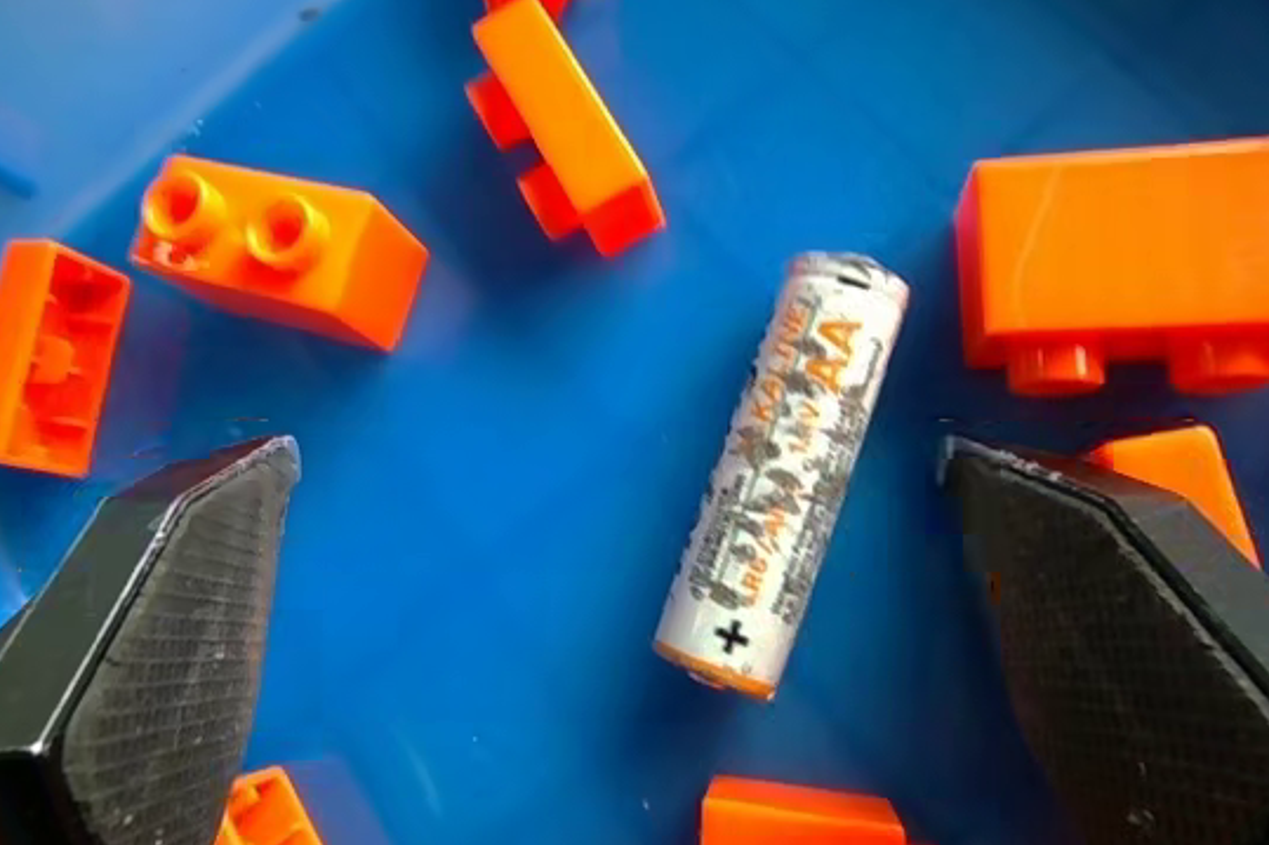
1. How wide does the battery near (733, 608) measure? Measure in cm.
Roughly 1.4 cm.
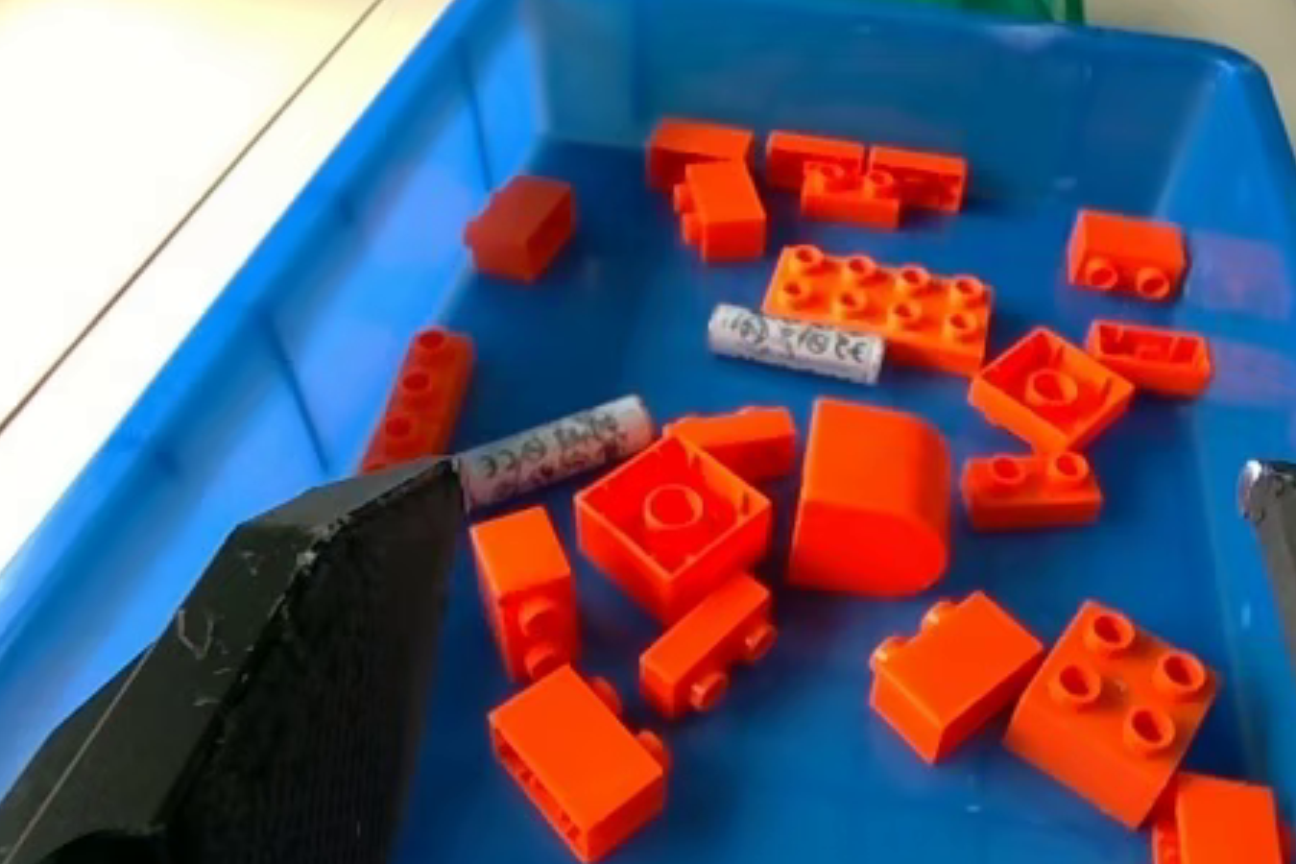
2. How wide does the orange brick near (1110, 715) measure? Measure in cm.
Roughly 2.9 cm.
